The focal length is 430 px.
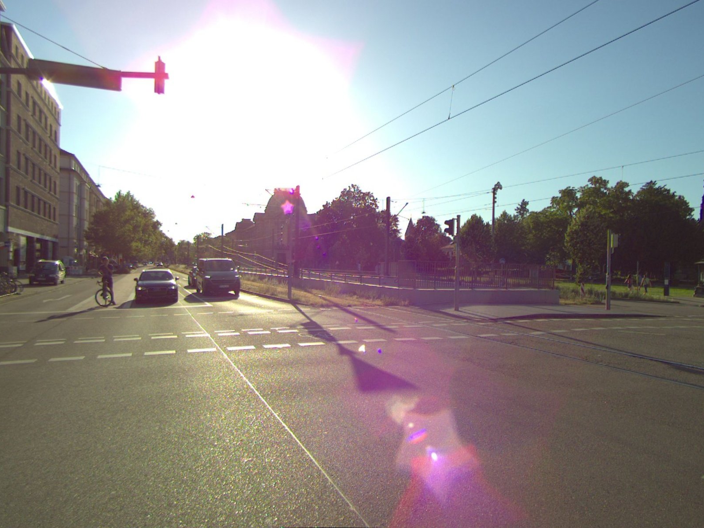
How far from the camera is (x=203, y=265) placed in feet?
76.4

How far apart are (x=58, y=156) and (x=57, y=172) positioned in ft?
7.93

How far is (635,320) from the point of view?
13.3 m

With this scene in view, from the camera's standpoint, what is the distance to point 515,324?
465 inches

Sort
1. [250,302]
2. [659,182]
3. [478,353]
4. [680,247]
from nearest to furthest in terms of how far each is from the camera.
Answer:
[478,353]
[250,302]
[680,247]
[659,182]

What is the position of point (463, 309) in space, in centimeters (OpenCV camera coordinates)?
(383, 150, 1519)

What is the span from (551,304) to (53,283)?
1238 inches

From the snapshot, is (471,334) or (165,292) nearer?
(471,334)

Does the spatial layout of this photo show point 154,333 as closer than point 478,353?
No

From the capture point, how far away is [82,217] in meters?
71.1

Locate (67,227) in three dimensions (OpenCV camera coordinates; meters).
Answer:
(-43.76, -5.42, 64.75)

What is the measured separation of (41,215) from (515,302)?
5083 centimetres

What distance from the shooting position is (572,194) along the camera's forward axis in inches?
3109

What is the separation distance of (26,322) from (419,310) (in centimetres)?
1166

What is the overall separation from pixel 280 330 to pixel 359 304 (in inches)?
282

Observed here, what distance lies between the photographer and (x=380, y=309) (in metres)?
15.3

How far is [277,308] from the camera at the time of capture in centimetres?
1506

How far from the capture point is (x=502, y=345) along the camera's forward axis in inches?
340

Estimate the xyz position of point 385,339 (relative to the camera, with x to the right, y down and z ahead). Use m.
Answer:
(0.68, 1.51, 9.08)

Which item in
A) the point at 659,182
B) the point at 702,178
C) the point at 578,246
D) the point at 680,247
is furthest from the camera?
the point at 702,178

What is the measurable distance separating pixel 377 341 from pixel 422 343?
0.89m

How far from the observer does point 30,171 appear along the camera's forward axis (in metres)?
43.0
